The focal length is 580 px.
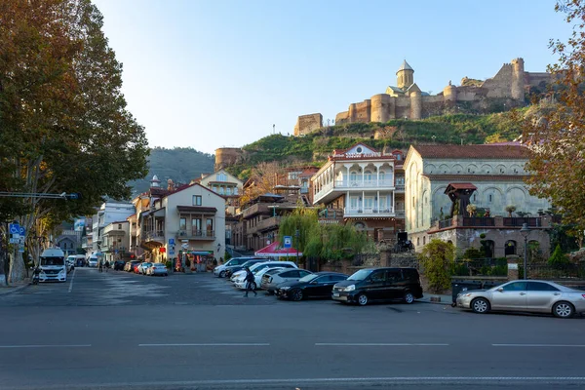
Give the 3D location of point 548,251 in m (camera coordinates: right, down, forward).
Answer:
(17.57, 3.85, 39.59)

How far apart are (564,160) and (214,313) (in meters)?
13.5

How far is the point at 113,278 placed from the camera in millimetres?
52469

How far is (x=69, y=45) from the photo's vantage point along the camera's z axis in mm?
34219

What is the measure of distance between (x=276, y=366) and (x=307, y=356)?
1.15 metres

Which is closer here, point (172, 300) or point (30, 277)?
point (172, 300)

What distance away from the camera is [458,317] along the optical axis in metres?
19.9

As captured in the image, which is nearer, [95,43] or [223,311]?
[223,311]

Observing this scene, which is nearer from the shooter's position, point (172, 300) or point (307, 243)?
point (172, 300)

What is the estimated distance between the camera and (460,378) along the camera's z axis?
898 centimetres

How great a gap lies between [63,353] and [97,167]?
29344mm

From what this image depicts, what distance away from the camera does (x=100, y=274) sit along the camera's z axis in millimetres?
65062

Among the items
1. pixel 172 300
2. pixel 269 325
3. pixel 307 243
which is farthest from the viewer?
pixel 307 243

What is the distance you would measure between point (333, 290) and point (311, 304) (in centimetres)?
119

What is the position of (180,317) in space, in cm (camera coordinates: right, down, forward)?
(-356, 391, 1841)

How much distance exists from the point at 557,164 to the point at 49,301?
70.8ft

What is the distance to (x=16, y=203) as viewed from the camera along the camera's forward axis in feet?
116

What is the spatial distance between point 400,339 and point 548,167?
11.3m

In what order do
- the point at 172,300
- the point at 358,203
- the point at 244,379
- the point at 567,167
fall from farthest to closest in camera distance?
1. the point at 358,203
2. the point at 172,300
3. the point at 567,167
4. the point at 244,379

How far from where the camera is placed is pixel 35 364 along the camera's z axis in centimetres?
988

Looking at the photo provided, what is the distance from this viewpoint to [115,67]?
39656 millimetres

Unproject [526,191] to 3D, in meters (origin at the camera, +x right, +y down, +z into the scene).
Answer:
(21.87, -0.32, 53.78)

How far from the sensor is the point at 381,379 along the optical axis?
29.1ft
